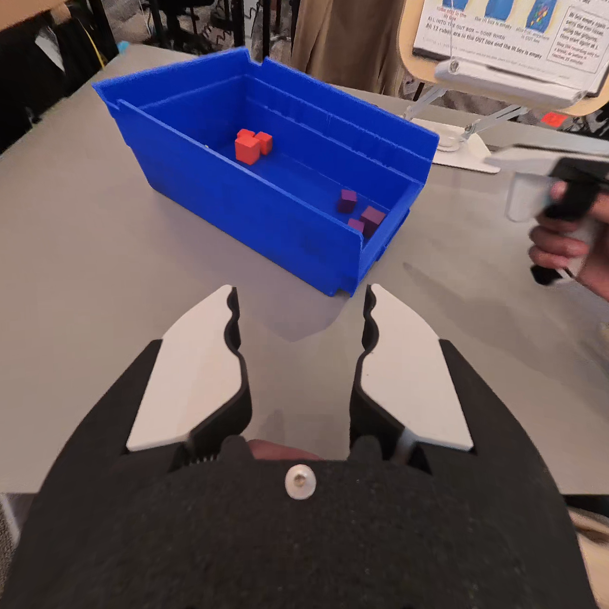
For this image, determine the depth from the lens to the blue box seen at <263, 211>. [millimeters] 227 millimeters.
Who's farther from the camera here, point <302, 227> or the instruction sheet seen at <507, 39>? The instruction sheet seen at <507, 39>.
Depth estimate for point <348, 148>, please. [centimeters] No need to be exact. 34 centimeters.
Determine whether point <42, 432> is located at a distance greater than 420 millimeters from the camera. Nope.
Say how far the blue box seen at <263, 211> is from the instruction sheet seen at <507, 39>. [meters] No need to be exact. 0.41 meters.
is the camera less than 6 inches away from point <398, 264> Nope.
